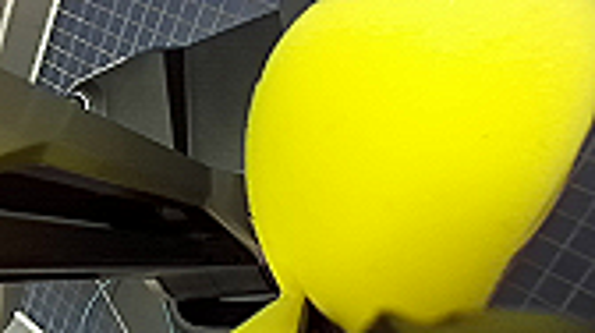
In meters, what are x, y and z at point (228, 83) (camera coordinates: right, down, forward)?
(-0.095, -0.135, 0.486)

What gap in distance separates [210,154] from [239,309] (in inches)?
8.98

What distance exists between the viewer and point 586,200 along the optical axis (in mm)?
550

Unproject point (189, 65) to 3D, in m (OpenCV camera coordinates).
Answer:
(-0.166, -0.173, 0.516)

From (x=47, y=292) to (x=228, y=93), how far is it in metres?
0.880

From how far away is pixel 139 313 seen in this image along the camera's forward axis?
1.492 ft

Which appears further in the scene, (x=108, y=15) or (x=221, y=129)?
(x=108, y=15)

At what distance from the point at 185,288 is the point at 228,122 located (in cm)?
24.4

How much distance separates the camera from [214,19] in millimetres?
764

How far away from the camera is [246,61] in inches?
19.01

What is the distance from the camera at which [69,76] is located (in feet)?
3.020

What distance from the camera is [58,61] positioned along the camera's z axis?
929 millimetres

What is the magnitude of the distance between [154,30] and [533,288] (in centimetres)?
104.6

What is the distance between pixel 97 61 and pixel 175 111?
1.954 feet

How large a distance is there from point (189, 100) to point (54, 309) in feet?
2.719

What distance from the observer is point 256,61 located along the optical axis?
47.5 centimetres

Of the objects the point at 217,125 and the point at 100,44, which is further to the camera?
the point at 100,44

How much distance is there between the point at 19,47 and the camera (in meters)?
0.879

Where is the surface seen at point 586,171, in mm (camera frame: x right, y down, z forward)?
(526, 5, 543)

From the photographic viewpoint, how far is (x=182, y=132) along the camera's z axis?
48.2 cm
